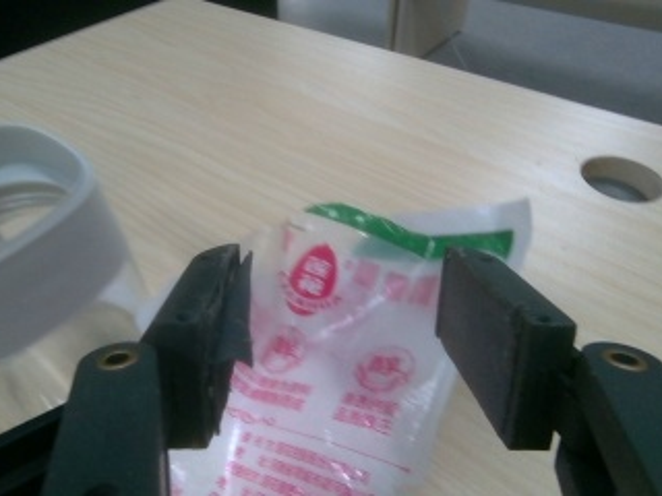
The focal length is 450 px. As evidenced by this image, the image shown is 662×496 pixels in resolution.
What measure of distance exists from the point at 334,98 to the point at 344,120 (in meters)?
0.037

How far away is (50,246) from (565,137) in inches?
13.35

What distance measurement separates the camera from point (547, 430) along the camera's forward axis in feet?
0.244

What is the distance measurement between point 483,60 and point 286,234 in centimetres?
176.0

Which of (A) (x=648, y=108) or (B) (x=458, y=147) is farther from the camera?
(A) (x=648, y=108)

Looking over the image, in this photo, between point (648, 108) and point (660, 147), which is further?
point (648, 108)

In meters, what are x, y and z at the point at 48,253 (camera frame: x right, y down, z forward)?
(-0.083, 0.002, 0.125)

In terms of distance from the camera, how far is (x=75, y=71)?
1.356ft

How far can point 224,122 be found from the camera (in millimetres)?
353

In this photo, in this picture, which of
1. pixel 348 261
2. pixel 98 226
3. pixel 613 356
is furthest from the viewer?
pixel 348 261

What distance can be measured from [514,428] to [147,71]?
442 millimetres

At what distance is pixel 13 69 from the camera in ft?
1.371

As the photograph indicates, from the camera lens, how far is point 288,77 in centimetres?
40.4

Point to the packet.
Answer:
(327, 342)

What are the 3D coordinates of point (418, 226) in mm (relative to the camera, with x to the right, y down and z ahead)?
(36, -9, 190)

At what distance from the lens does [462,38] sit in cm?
182.7

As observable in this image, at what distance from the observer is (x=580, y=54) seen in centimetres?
172.8

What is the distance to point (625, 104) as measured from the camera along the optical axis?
1.494 meters
